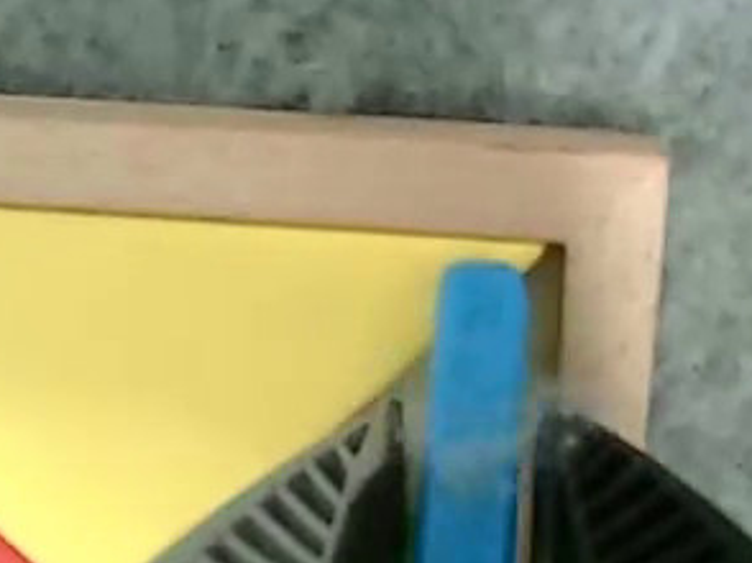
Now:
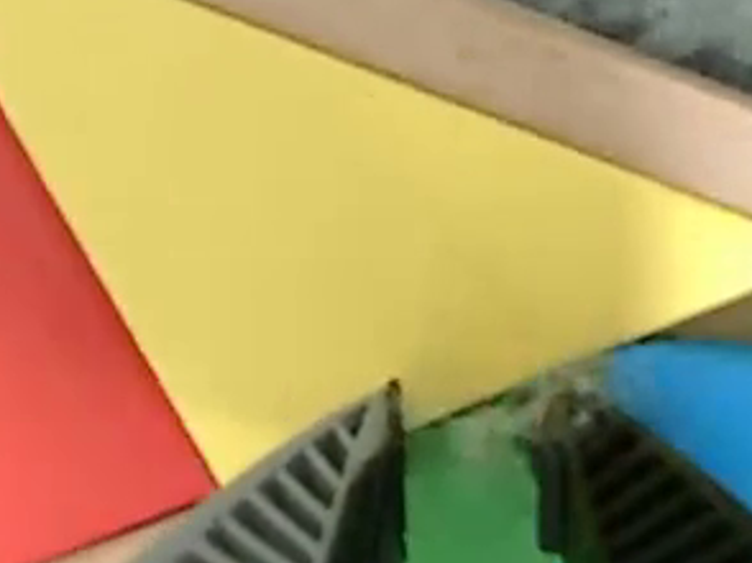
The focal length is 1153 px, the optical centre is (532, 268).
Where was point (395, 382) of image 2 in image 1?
moved
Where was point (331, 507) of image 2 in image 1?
on the gripper
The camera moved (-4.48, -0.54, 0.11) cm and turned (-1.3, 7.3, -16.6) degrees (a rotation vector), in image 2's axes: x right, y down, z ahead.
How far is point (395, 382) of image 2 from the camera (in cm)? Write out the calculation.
Same point in image 1: it moved, so can't triangulate
Estimated depth ≈ 12.4 cm
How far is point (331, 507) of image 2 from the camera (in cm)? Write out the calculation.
Same point in image 1: it moves with the camera, so can't triangulate
Estimated depth ≈ 10.5 cm
